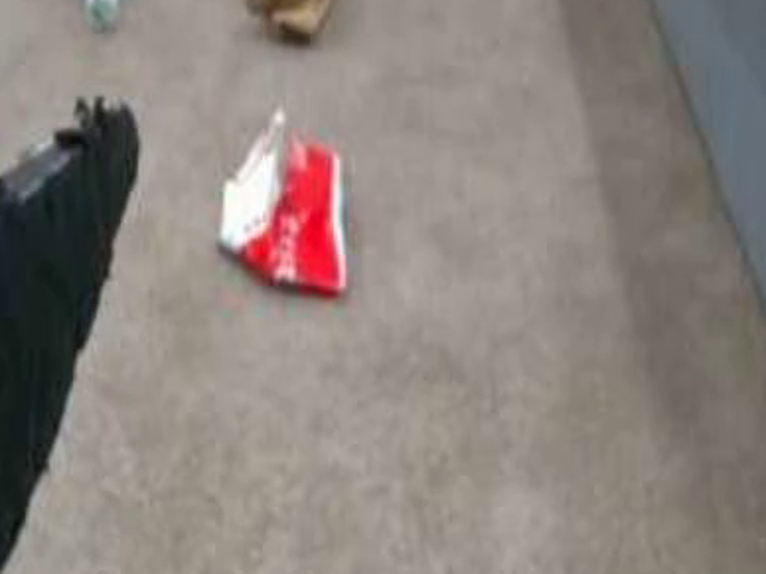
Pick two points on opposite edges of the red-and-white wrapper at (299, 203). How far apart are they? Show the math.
Actual size ≈ 10.1 cm
Edge pixels: (222, 203), (342, 203)
Apparent size = 342 − 222 = 120 px
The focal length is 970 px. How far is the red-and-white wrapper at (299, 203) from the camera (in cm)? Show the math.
Distance = focal length × actual size ÷ apparent size = 970 × 10.1 ÷ 120 = 81.6 cm
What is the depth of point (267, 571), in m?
0.57
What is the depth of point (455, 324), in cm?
75.1
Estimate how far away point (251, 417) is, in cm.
66.0
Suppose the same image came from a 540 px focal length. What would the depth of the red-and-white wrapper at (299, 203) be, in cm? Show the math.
Distance = focal length × actual size ÷ apparent size = 540 × 10.1 ÷ 120 = 45.5 cm
